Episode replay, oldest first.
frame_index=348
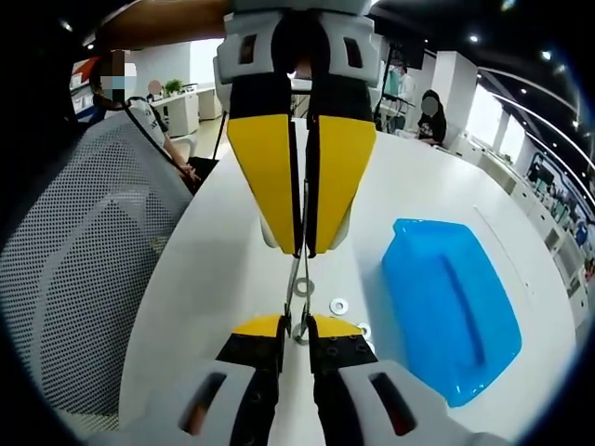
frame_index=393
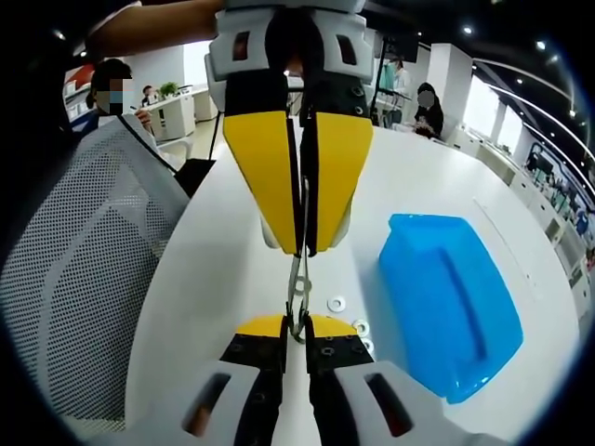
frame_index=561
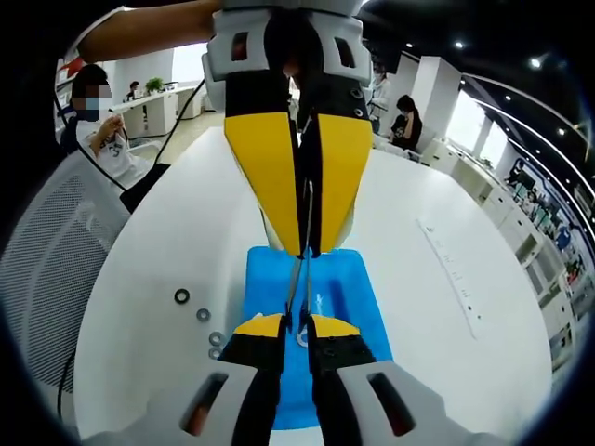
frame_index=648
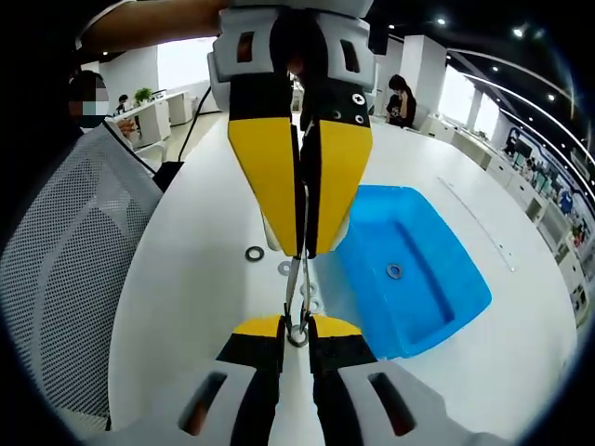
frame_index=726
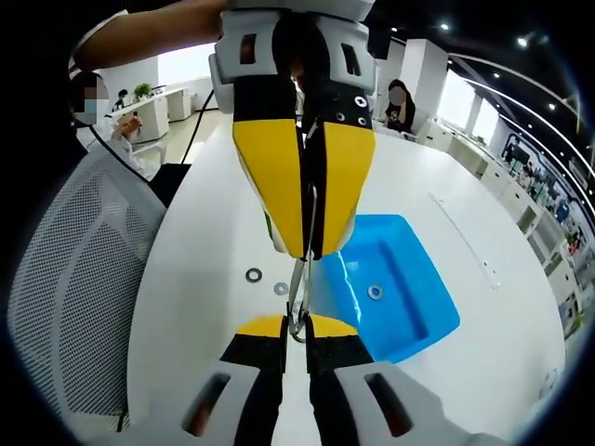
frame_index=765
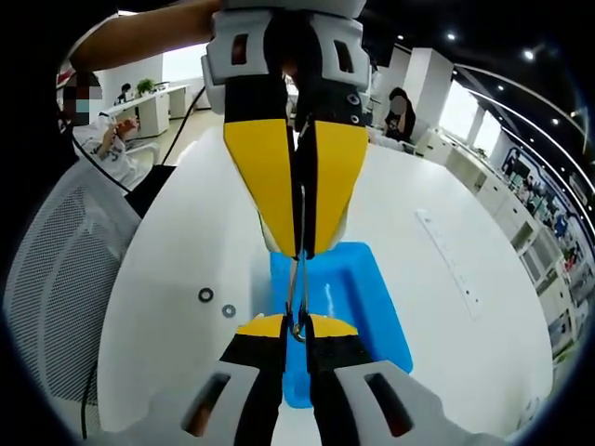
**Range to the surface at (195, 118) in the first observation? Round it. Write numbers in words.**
two hundred seventy centimetres

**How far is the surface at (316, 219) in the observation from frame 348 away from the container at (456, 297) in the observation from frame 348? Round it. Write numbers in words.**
twenty-one centimetres

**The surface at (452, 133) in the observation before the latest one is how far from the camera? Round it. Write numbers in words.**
two hundred fourteen centimetres

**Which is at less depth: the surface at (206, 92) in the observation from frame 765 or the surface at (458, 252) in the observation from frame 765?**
the surface at (206, 92) in the observation from frame 765

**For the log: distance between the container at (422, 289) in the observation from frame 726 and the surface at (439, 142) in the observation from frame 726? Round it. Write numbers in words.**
three hundred thirty-seven centimetres

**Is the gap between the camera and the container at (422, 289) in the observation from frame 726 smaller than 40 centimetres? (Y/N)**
Y

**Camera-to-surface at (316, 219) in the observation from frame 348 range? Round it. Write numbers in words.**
six centimetres

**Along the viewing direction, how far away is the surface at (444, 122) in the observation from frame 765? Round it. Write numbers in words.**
three hundred eleven centimetres

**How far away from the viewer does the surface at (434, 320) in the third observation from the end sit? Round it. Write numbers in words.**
fourteen centimetres

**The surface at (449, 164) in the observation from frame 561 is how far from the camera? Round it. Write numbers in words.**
two hundred twenty-seven centimetres

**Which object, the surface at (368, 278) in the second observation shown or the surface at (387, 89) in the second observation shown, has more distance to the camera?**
the surface at (387, 89) in the second observation shown

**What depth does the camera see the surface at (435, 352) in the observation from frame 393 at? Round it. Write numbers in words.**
twelve centimetres

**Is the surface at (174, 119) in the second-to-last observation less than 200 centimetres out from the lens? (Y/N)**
N

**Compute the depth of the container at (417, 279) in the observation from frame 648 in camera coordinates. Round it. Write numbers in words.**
eighteen centimetres

